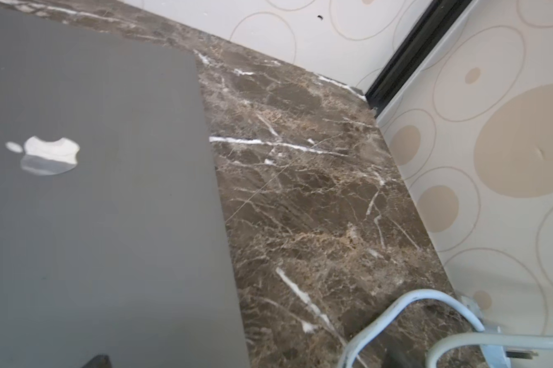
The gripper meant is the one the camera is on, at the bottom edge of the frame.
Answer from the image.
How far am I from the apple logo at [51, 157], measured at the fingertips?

That's about 167 mm.

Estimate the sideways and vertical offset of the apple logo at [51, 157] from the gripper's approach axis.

Move 125 mm left and 37 mm up.

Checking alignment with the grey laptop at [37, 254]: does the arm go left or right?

I'd say left.

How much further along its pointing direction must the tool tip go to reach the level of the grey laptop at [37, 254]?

Around 53 mm forward.

